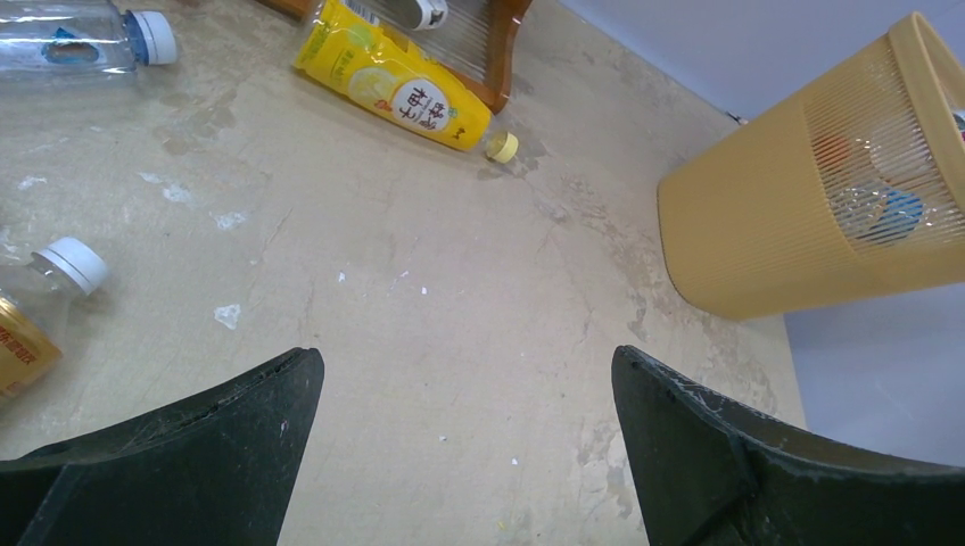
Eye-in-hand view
[request] In the direction the gripper is pointing, how far off is the yellow bottle at pixel <360, 57>? Round it.
[reply] 0.30 m
[request] The yellow bottle at pixel <360, 57> left of the gripper? (yes/no)
[reply] yes
